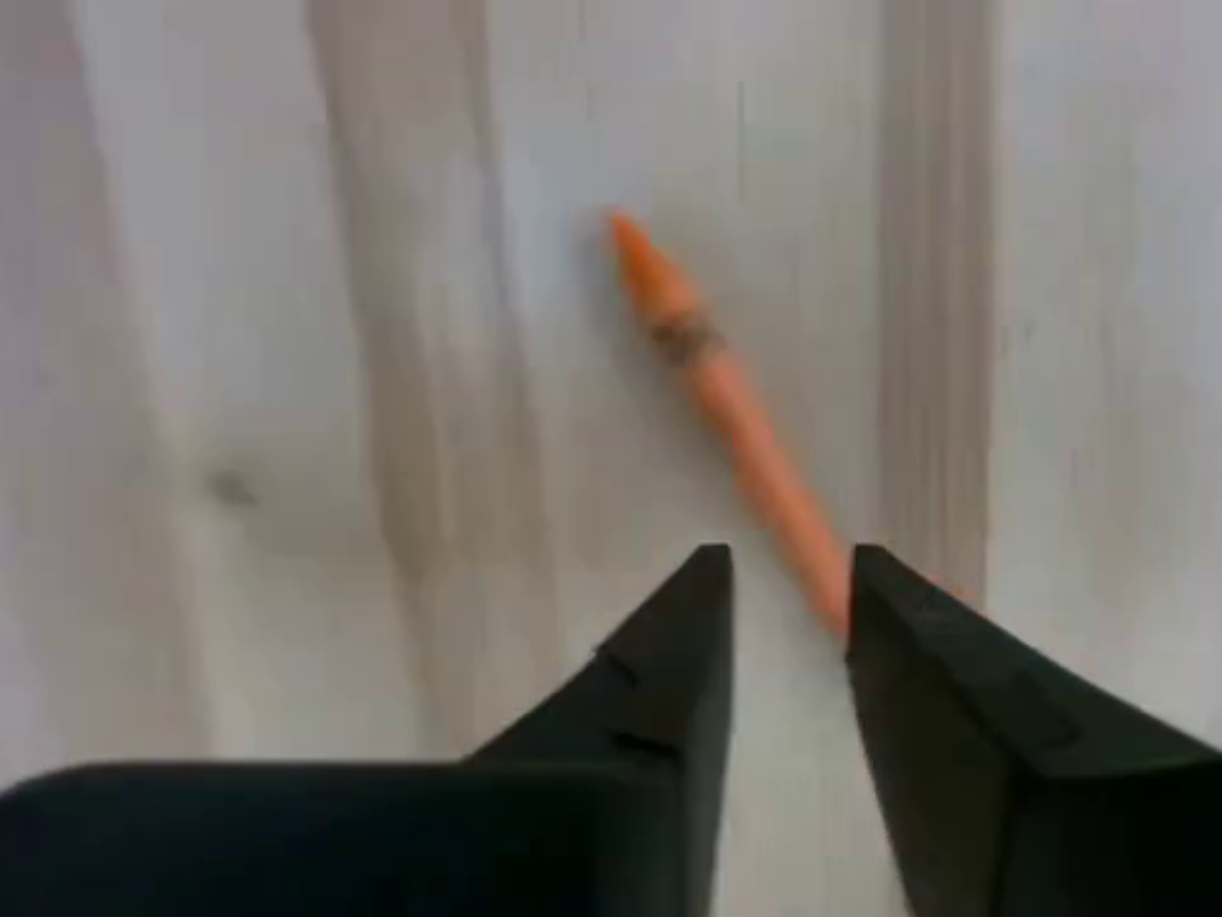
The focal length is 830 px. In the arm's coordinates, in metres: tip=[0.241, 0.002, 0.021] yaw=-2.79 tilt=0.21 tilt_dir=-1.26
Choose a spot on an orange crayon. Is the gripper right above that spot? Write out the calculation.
Orange crayon: at (731, 419)
Going straight down, the gripper lands at: (791, 542)
Gap right in the picture ≈ -0.010 m
Gap up in the picture ≈ 0.021 m
Picture right, in the arm's axes = (cos(yaw), sin(yaw)) = (cos(-2.79), sin(-2.79)) = (-0.939, -0.344)
Picture up, in the arm's axes = (-sin(yaw), cos(yaw)) = (0.344, -0.939)
Move = gap right × picture right + gap up × picture up = -0.010 × (-0.939, -0.344) + 0.021 × (0.344, -0.939) = (0.017, -0.016) m
Goal = tip + move = (0.241, 0.002) + (0.017, -0.016) = (0.258, -0.014) m
Length of the move = √(0.017² + (-0.016)²) = 0.023 m
Lined up (within 0.02 m)? 0.023 ≥ 0.02, so no
